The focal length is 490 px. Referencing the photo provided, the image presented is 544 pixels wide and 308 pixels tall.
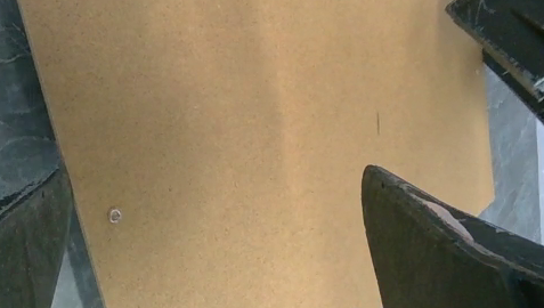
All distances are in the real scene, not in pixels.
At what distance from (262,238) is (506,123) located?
0.26 metres

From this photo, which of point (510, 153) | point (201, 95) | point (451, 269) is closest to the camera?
point (451, 269)

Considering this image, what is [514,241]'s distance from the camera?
97 mm

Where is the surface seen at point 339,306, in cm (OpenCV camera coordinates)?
(3.4, 7.9, 26.9)

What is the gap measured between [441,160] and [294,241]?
0.448ft

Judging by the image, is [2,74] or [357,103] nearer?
[2,74]

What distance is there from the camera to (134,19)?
0.549 ft

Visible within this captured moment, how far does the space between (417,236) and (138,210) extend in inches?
4.10

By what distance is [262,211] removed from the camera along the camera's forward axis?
22.4 cm

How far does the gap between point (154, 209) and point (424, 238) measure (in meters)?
0.11

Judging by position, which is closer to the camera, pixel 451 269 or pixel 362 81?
pixel 451 269

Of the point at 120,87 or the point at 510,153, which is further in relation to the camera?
the point at 510,153

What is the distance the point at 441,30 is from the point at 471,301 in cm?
25.7

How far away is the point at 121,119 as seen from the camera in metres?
0.17

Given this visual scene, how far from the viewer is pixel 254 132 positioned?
0.704 ft

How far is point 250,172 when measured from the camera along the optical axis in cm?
21.6

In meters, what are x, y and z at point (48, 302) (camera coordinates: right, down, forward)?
(-0.057, 0.038, 0.123)

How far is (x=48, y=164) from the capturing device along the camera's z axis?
0.15 m

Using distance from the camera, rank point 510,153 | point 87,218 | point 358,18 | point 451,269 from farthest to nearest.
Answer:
point 510,153 > point 358,18 > point 87,218 > point 451,269

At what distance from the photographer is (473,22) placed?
0.28m

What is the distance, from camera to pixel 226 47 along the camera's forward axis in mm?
198

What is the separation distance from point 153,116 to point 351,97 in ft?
0.39

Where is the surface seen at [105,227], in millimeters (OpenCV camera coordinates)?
(-59, 26, 170)
